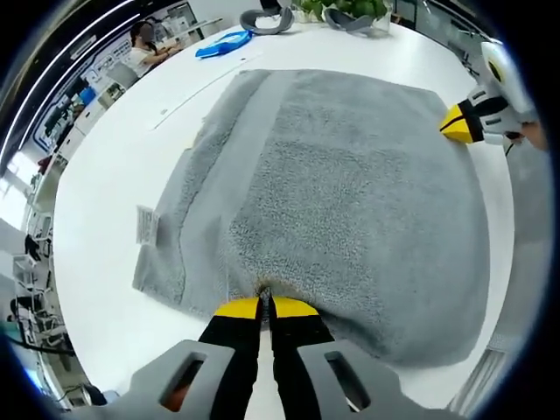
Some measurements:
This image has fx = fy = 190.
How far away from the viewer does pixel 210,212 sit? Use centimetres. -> Around 14.4 centimetres
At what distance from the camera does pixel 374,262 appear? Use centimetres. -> Around 10.5 centimetres
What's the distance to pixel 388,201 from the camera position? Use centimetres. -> Around 11.8 centimetres
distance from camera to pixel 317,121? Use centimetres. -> Around 16.1 centimetres
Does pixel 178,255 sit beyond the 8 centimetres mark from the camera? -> Yes
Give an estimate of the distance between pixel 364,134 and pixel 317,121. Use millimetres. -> Around 47 millimetres
